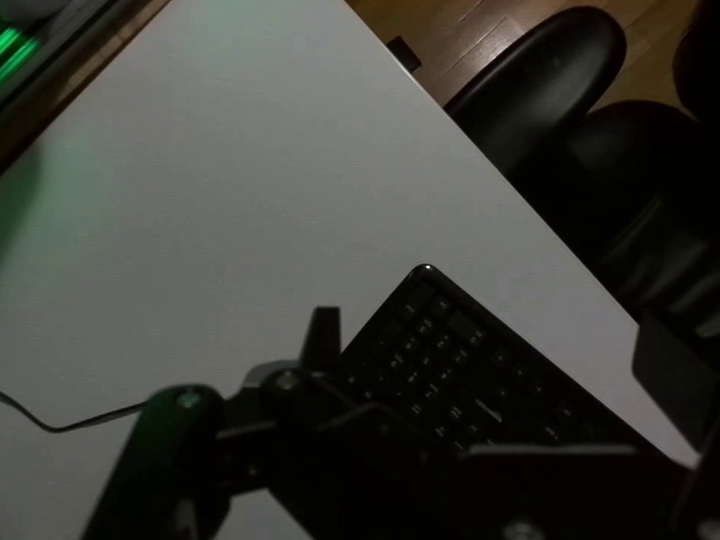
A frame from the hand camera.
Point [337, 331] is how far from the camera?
approx. 14.6 cm

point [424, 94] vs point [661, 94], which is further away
point [661, 94]

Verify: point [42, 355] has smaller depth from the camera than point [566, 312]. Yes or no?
no

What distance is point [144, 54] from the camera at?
approx. 53.3 cm

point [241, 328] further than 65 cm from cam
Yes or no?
no

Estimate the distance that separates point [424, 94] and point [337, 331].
approx. 37.9 cm

